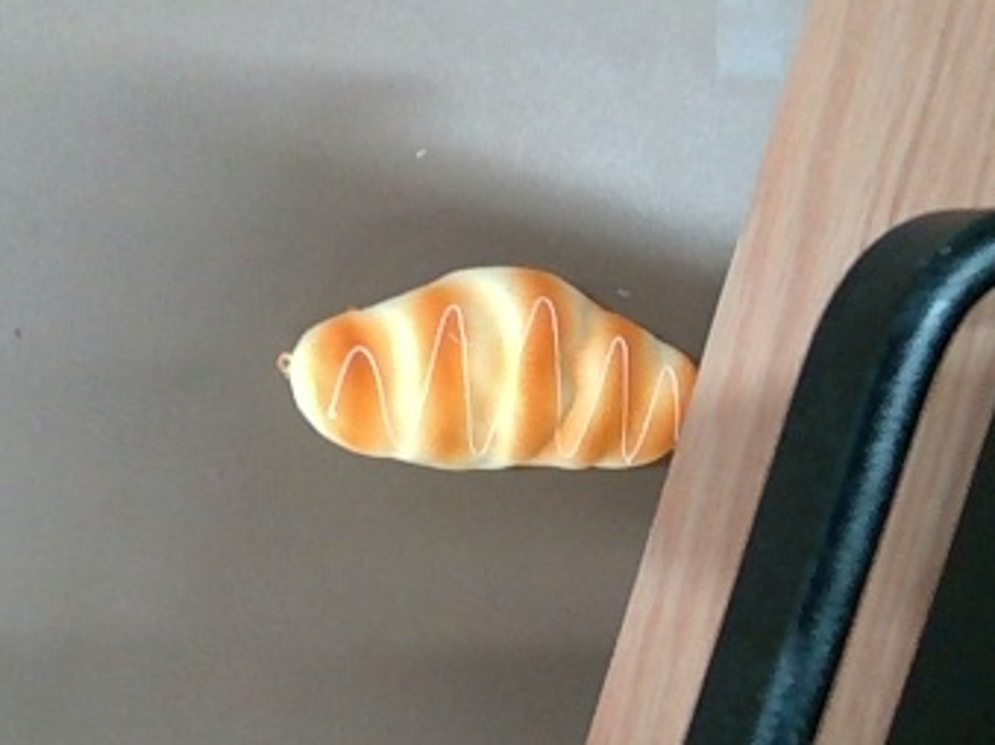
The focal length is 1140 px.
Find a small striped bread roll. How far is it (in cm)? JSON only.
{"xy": [476, 373], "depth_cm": 32.7}
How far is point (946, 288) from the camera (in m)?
0.099
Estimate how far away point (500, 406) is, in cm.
33.1
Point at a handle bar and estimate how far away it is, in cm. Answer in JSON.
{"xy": [832, 620], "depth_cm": 10.0}
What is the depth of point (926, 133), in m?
0.158
